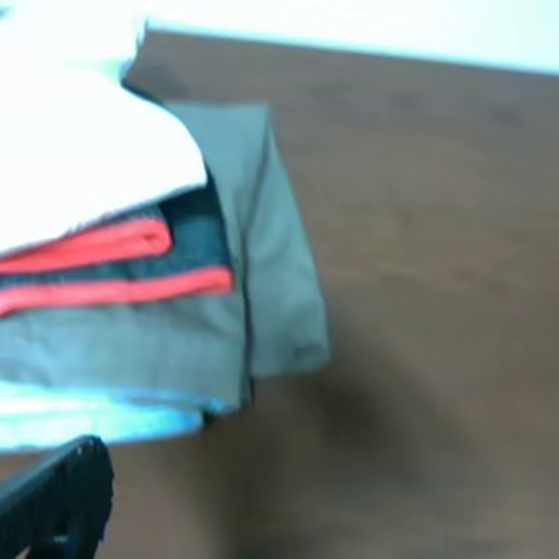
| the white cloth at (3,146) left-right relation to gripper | left |
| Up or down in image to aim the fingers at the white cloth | up |
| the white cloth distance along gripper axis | 20.2 cm |
